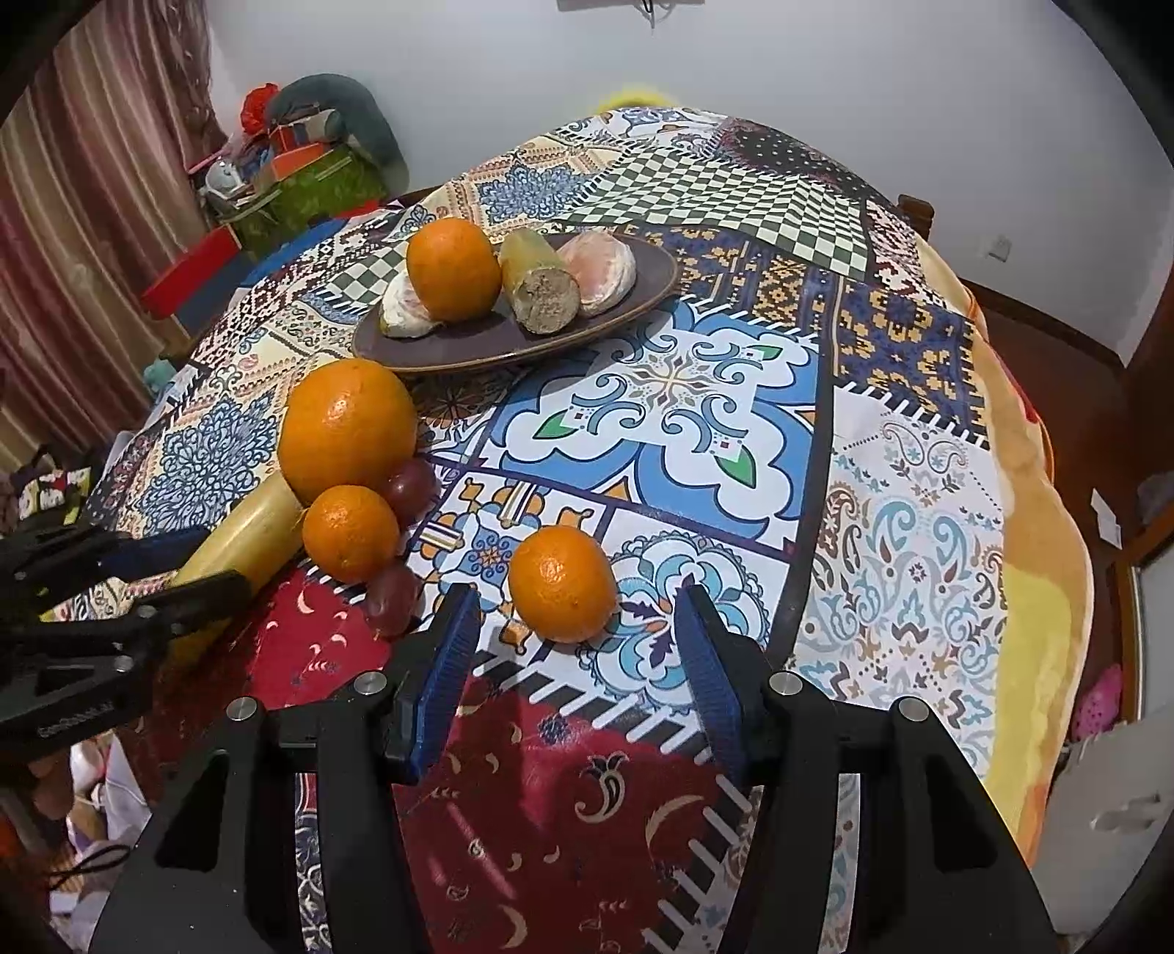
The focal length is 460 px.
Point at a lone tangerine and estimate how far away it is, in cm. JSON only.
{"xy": [562, 583], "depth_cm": 11.8}
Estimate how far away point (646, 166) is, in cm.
38.5
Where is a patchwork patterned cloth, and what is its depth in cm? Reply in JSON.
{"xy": [910, 528], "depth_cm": 14.5}
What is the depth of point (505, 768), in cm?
10.8
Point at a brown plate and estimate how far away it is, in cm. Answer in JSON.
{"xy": [470, 344], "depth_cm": 23.1}
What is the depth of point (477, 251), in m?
0.214
